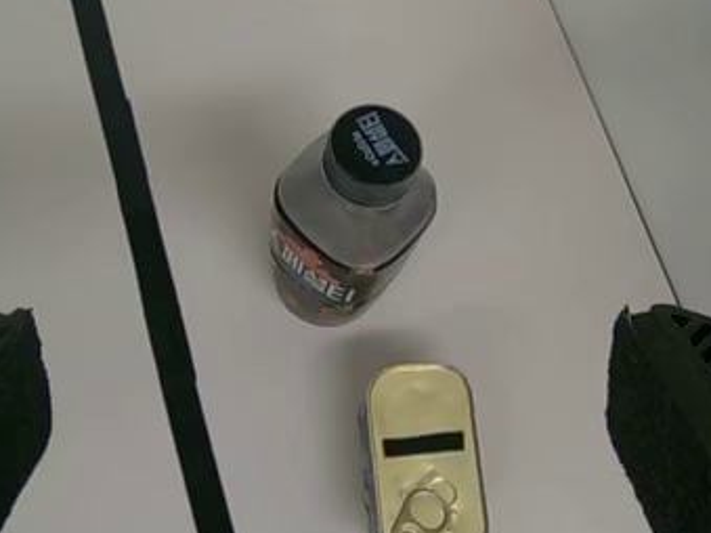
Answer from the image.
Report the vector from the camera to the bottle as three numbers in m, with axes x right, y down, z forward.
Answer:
(-0.013, -0.032, 0.345)
